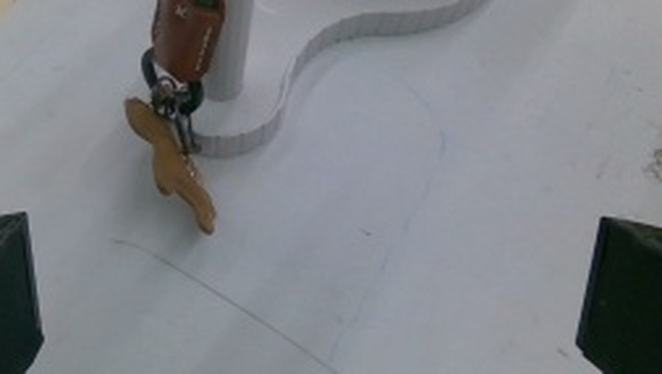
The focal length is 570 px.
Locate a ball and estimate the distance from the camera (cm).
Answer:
I can't tell, because I don't see any ball.
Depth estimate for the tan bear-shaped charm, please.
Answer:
20.1 cm
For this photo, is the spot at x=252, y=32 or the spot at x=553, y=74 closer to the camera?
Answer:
the spot at x=252, y=32
